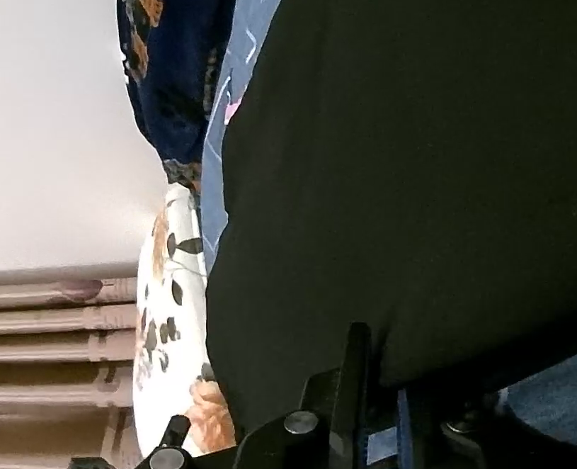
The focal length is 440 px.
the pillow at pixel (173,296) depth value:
33.3 in
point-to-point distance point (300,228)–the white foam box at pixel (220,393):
Can't see any white foam box
